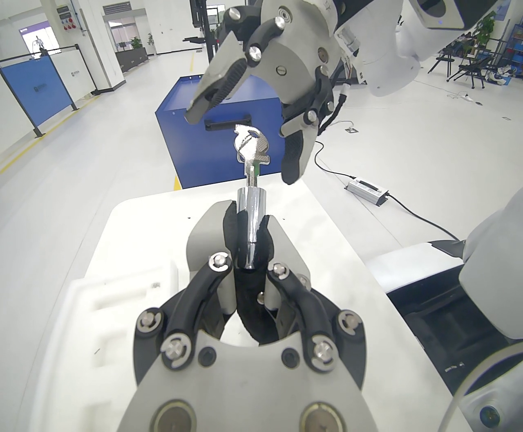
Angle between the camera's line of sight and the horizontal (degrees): 43°
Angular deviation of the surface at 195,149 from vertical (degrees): 1°
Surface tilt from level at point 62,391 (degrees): 10°
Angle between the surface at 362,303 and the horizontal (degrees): 0°
